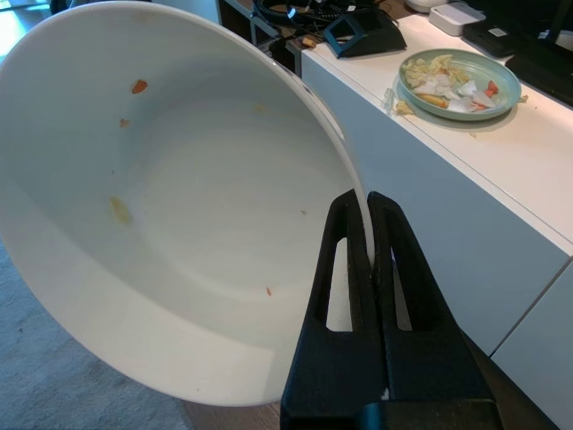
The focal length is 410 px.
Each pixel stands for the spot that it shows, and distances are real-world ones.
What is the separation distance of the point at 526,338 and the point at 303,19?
697mm

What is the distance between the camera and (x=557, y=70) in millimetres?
665

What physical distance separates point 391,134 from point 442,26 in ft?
1.13

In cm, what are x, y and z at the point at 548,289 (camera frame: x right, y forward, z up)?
(34.3, 49.6, -9.8)

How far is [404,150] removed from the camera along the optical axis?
2.057 feet

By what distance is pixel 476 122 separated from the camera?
1.997 ft

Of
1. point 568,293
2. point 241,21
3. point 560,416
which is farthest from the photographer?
point 241,21

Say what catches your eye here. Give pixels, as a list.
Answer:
- dish (166, 198)

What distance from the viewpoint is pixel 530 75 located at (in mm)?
668

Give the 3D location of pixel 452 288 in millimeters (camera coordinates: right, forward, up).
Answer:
(289, 677, -128)

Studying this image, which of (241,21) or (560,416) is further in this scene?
(241,21)

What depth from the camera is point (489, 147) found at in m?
0.57

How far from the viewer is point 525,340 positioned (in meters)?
0.57

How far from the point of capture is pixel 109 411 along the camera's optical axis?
756 millimetres

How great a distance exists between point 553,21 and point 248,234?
2.661ft

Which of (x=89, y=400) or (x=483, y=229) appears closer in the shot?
(x=483, y=229)

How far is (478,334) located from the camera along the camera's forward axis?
0.67 meters

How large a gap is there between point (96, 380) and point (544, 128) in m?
0.90
